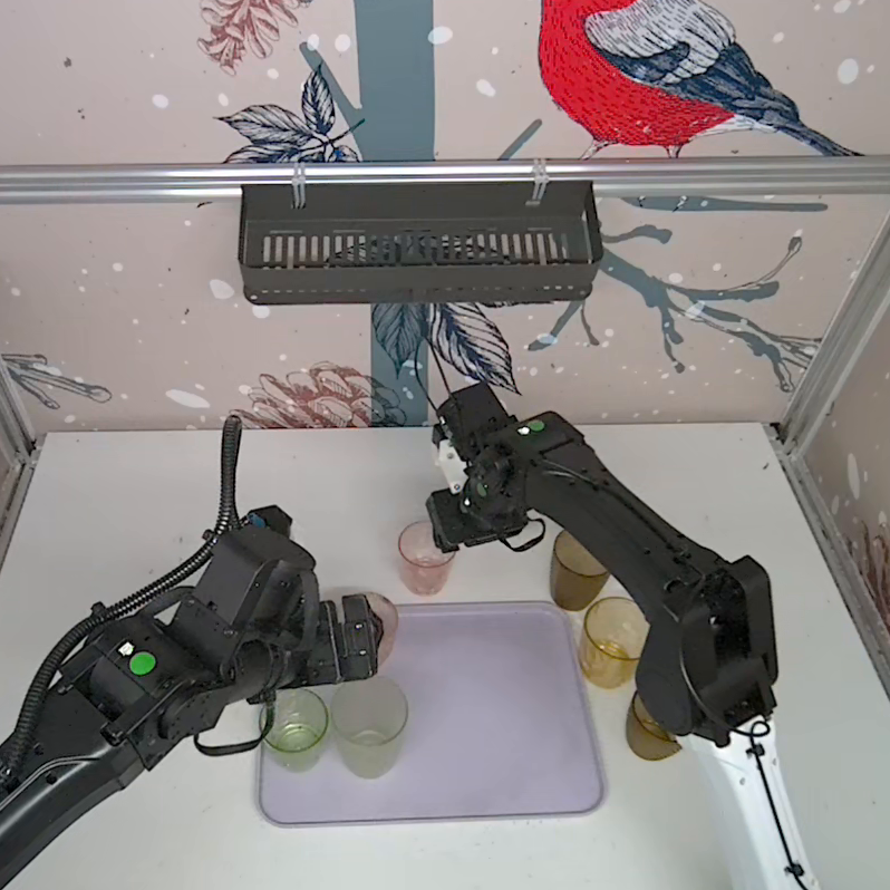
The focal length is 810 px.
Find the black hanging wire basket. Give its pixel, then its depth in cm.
(338, 244), 107.5 cm
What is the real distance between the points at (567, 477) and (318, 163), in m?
0.515
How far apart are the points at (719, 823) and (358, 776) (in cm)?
38.1
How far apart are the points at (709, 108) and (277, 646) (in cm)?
77.9
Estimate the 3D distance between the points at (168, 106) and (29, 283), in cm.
31.8
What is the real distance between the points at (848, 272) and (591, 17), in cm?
49.3
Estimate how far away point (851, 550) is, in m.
1.132
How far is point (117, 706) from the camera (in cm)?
47.4
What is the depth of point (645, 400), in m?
1.220
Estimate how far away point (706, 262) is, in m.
1.057
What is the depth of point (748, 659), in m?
0.620
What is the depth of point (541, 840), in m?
0.855
